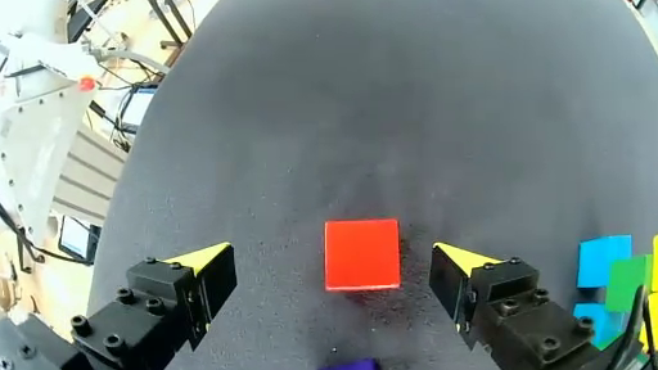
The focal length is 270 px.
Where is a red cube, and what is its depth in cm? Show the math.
Location: (361, 246)
Edges: (325, 256), (399, 253)
Size in pixels = sqrt((399 - 325)^2 + (256 - 253)^2) = 74 px
Actual size ≈ 3.0 cm
Distance = focal length * actual size / size in pixels = 270 * 3.0 / 74 = 10.9 cm
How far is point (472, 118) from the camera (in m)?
0.16
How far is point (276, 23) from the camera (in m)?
0.20
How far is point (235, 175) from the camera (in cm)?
15.3
